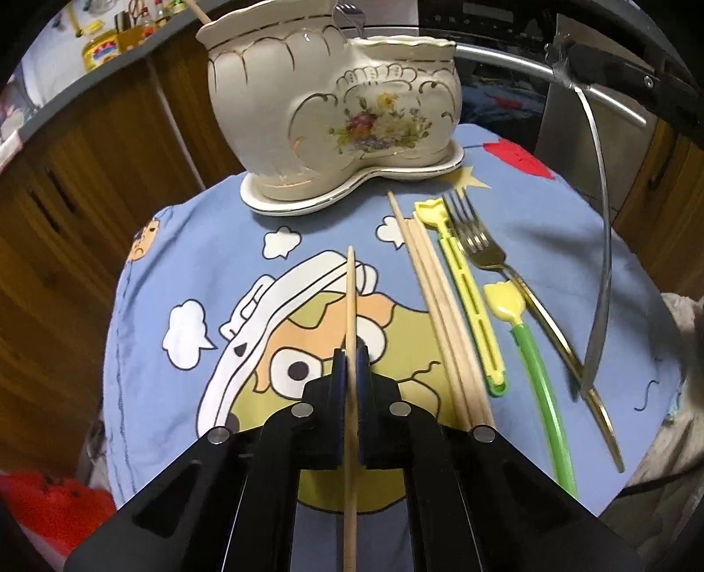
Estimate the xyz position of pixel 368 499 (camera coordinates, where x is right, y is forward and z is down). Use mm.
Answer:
(6, 90, 89)

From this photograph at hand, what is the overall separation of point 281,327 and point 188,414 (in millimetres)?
74

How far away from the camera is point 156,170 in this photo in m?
0.560

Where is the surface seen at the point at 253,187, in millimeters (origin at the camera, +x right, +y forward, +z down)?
(-77, 188, -79)

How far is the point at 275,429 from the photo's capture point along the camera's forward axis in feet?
0.213

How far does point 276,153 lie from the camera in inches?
5.43

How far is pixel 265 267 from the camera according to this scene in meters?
0.169

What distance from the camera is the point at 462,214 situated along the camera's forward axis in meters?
0.176

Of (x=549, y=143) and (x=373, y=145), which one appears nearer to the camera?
(x=373, y=145)

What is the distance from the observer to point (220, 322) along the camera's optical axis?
5.85 inches

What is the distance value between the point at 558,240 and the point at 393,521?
0.208 metres

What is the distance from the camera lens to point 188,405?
0.119 m

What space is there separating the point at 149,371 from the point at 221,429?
0.368ft

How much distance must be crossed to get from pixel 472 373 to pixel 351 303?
0.240 feet

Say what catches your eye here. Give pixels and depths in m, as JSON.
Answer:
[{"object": "blue cartoon cloth", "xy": [185, 247], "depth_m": 0.183}, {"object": "wooden chopstick", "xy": [351, 299], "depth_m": 0.149}, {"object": "gold fork", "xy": [480, 247], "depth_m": 0.159}, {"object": "cream double ceramic holder", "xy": [335, 110], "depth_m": 0.125}]

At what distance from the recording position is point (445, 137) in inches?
6.44

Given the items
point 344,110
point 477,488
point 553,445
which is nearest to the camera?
point 477,488

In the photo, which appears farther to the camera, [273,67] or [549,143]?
[549,143]
